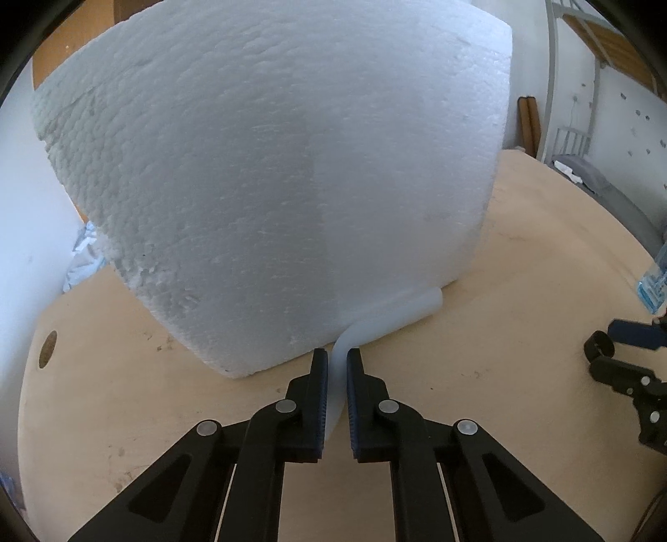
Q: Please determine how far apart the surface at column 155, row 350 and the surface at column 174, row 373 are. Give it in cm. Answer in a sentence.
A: I get 3.0 cm.
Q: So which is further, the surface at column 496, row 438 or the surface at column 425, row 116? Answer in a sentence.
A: That's the surface at column 496, row 438.
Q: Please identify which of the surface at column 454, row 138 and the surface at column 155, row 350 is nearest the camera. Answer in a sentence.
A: The surface at column 454, row 138 is in front.
